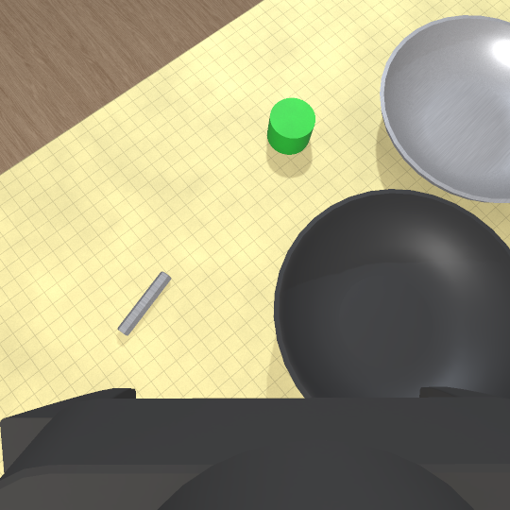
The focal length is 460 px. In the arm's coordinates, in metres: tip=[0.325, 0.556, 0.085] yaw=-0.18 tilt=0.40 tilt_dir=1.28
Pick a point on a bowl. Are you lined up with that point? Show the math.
Bowl: pixel (404, 302)
Going straight down, the gripper lands at: (251, 388)
Gap right in the picture: about 0.108 m
Gap up in the picture: about 0.056 m
Picture right, in the arm's axes = (cos(yaw), sin(yaw)) = (cos(-0.18), sin(-0.18)) = (0.984, -0.179)
Picture up, in the arm's axes = (-sin(yaw), cos(yaw)) = (0.179, 0.984)
Move = gap right * picture right + gap up * picture up = 0.108 * (0.984, -0.179) + 0.056 * (0.179, 0.984) = (0.116, 0.036) m
Target = tip + move = (0.325, 0.556) + (0.116, 0.036) = (0.441, 0.592) m
Distance to move = sqrt(0.116^2 + 0.036^2) = 0.121 m
Lined up (within 0.02 m)? 0.121 >= 0.02, so no
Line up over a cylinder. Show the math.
Cylinder: pixel (290, 126)
Going straight down, the gripper lands at: (251, 388)
Gap right in the picture: about 0.029 m
Gap up in the picture: about 0.182 m
Picture right, in the arm's axes = (cos(yaw), sin(yaw)) = (cos(-0.18), sin(-0.18)) = (0.984, -0.179)
Picture up, in the arm's axes = (-sin(yaw), cos(yaw)) = (0.179, 0.984)
Move = gap right * picture right + gap up * picture up = 0.029 * (0.984, -0.179) + 0.182 * (0.179, 0.984) = (0.061, 0.174) m
Target = tip + move = (0.325, 0.556) + (0.061, 0.174) = (0.386, 0.730) m
Distance to move = sqrt(0.061^2 + 0.174^2) = 0.184 m
Already lined up (within 0.02 m)? 0.184 >= 0.02, so no
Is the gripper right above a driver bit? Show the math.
Driver bit: pixel (144, 303)
Going straight down, the gripper lands at: (251, 388)
Gap right in the picture: about -0.073 m
Gap up in the picture: about 0.056 m
Picture right, in the arm's axes = (cos(yaw), sin(yaw)) = (cos(-0.18), sin(-0.18)) = (0.984, -0.179)
Picture up, in the arm's axes = (-sin(yaw), cos(yaw)) = (0.179, 0.984)
Move = gap right * picture right + gap up * picture up = -0.073 * (0.984, -0.179) + 0.056 * (0.179, 0.984) = (-0.062, 0.068) m
Target = tip + move = (0.325, 0.556) + (-0.062, 0.068) = (0.263, 0.624) m
Distance to move = sqrt((-0.062)^2 + 0.068^2) = 0.092 m
Lined up (within 0.02 m)? 0.092 >= 0.02, so no
